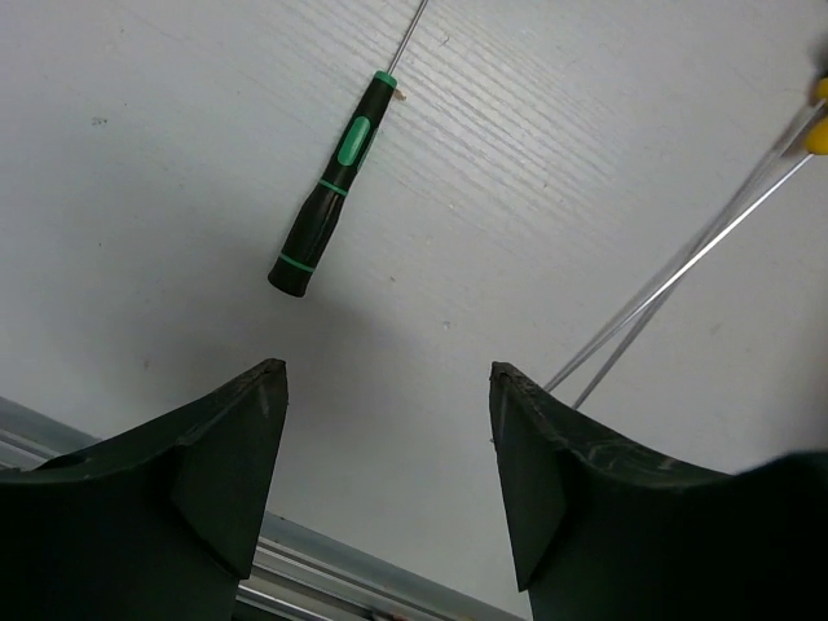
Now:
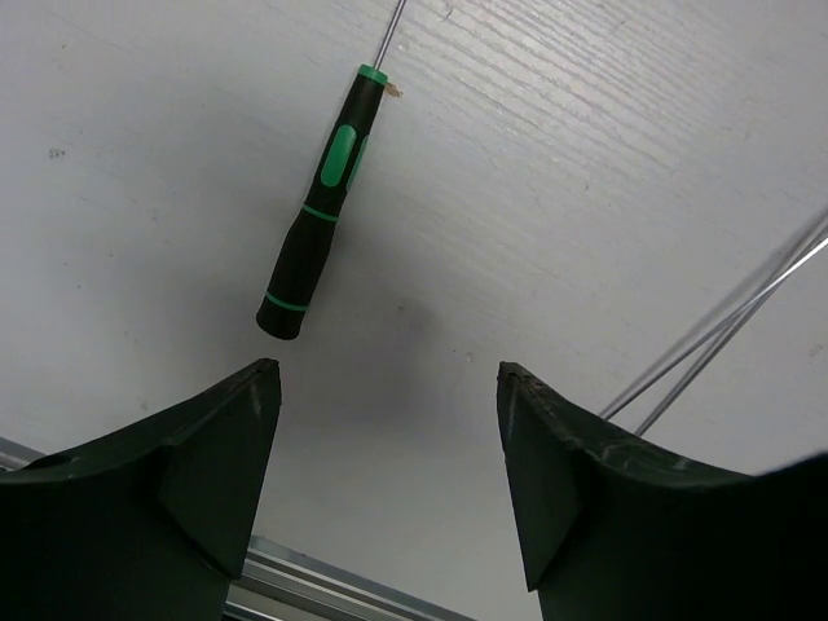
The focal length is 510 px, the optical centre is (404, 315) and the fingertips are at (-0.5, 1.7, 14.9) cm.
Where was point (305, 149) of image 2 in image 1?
[322, 136]
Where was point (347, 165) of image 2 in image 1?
[360, 149]
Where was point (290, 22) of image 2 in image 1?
[320, 33]
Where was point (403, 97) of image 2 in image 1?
[405, 101]
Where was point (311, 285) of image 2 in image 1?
[320, 249]
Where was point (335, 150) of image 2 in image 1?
[352, 136]
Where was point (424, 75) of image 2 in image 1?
[424, 86]
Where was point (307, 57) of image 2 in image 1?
[332, 62]
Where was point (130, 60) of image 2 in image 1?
[179, 48]
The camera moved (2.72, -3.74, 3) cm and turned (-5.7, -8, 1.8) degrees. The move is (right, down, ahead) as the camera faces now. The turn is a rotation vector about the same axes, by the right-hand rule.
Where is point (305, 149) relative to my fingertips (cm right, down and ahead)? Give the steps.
Same point in image 1: (322, 136)
Lens distortion: small
Corrected for the turn = (322, 136) rotated by (5.7, 8, -1.8) degrees = (386, 81)
Parallax in x = 386 - 305 = 81 px
Pixels from centre = 386 - 404 = -18 px
Depth = (focal length × move right - pixels from centre × move ahead) / parallax = (510 × 2.72 - (-18) × 3) / 81 = (1387.2 - (-54)) / 81 = 1441.2 / 81 = 17.8 cm
Right of the camera = (x - centre x) × depth / focal length = (305 - 404) × 17.8 / 510 = -3.5 cm
Down from the camera = (y - centre y) × depth / focal length = (149 - 315) × 17.8 / 510 = -5.8 cm
From the fingertips = (right, down, depth) - fingertips = (-3.5, -5.8, 17.8) - (-0.5, 1.7, 14.9) = (-3.0, -7.5, 2.9) cm
Would the fingertips close on that exact spot? no
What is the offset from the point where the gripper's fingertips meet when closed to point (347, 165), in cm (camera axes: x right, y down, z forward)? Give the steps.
Same point in image 1: (360, 149)
Lens distortion: small
Corrected for the turn = (360, 149) rotated by (5.7, 8, -1.8) degrees = (425, 92)
Parallax in x = 425 - 347 = 78 px
Pixels from centre = 425 - 404 = 21 px
Depth = (focal length × move right - pixels from centre × move ahead) / parallax = (510 × 2.72 - 21 × 3) / 78 = (1387.2 - 63) / 78 = 1324.2 / 78 = 17.0 cm
Right of the camera = (x - centre x) × depth / focal length = (347 - 404) × 17.0 / 510 = -1.9 cm
Down from the camera = (y - centre y) × depth / focal length = (165 - 315) × 17.0 / 510 = -5.0 cm
From the fingertips = (right, down, depth) - fingertips = (-1.9, -5.0, 17.0) - (-0.5, 1.7, 14.9) = (-1.4, -6.7, 2.1) cm
Would the fingertips close on that exact spot? no
